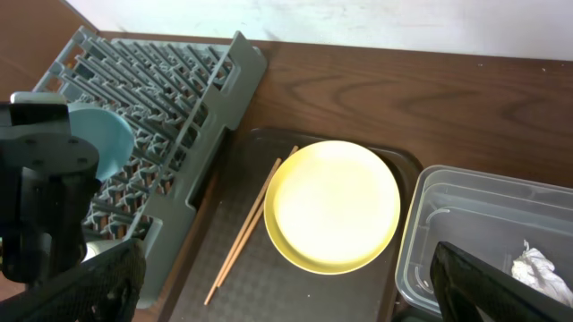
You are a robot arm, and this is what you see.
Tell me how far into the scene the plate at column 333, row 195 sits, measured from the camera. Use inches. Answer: ~16.3 in
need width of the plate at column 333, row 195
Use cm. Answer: ~18.5 cm
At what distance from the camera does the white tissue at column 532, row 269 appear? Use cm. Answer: ~29.3 cm
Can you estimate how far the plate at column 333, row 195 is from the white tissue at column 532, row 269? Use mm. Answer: ~227 mm
